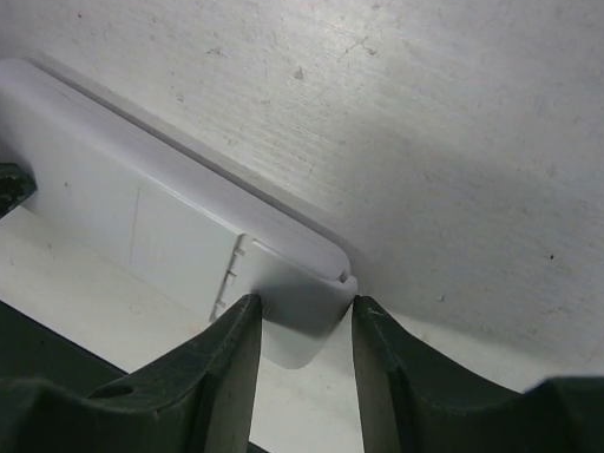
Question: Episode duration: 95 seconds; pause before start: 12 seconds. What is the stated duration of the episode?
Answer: 95 seconds

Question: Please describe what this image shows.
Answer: A black two-fingered gripper is positioned at a pale cover on the end of a long white object, which lies on a light, speckled surface.

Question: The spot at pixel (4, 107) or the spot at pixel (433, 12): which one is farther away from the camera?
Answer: the spot at pixel (4, 107)

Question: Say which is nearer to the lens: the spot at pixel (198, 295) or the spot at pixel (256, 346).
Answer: the spot at pixel (256, 346)

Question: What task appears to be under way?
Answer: Handling the cover of a white device

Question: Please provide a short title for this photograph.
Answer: Gripper at a White Device's Cover

